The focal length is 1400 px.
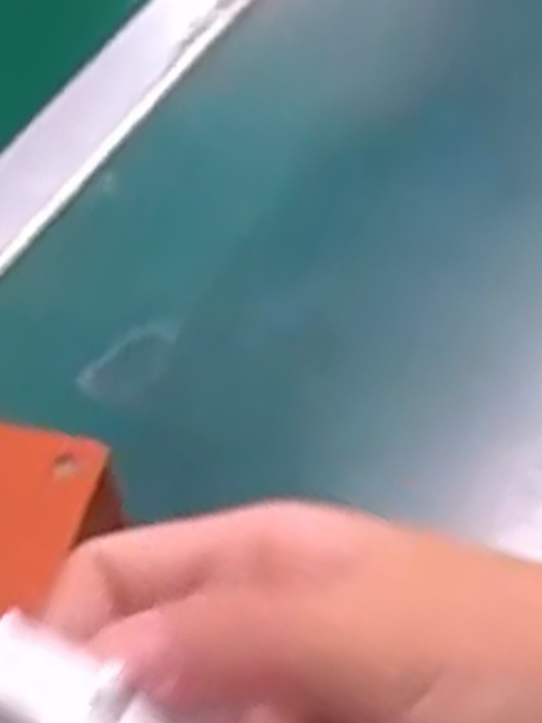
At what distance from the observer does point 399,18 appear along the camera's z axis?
596 mm

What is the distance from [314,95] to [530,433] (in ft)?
0.643

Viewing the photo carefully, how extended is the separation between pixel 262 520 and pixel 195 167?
12.77 inches

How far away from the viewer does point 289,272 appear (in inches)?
20.69

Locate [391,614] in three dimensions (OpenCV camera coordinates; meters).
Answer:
(0.021, 0.044, 0.245)

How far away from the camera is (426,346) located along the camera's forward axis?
0.497 metres

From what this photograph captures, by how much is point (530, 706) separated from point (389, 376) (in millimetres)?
250

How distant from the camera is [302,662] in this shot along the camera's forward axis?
0.232 m

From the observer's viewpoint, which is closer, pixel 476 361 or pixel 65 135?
pixel 476 361

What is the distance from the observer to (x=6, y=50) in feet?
3.388

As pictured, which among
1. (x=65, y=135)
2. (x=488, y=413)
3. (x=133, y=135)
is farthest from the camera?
(x=65, y=135)

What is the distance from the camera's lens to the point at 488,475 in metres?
0.464

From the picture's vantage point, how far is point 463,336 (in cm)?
49.9

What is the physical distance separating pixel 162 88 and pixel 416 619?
400mm

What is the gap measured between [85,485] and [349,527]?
147 mm

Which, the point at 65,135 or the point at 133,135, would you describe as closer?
the point at 133,135

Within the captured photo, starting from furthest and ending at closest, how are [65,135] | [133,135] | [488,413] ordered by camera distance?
[65,135]
[133,135]
[488,413]

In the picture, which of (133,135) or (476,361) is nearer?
(476,361)

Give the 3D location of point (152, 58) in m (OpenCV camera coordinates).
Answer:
(-0.054, -0.138, 0.635)

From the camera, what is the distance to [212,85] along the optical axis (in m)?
0.608

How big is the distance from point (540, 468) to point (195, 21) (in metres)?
0.280

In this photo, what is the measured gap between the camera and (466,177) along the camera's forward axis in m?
0.536

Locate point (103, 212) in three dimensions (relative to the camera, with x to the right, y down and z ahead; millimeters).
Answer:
(-67, -60, 561)
